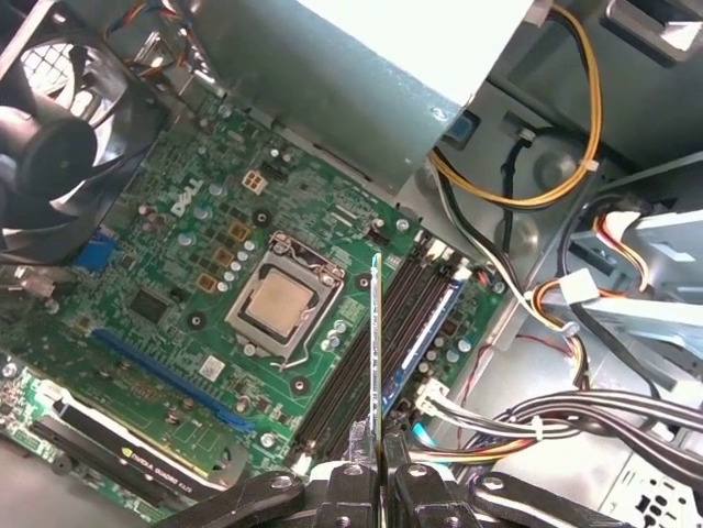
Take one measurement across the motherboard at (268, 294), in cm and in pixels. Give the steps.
Physical size ≈ 23.4 cm
Edges: (91, 465), (372, 195)
Size in the image = √((372 − 91)² + (465 − 195)²) = 390 px
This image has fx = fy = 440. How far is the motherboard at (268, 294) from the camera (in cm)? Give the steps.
Depth = focal length × physical size / size in the image = 440 × 23.4 / 390 = 26.4 cm
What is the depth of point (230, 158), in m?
0.272
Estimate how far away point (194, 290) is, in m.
0.269
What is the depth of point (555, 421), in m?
0.221
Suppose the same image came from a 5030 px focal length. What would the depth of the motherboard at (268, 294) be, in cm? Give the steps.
Depth = focal length × physical size / size in the image = 5030 × 23.4 / 390 = 301.8 cm
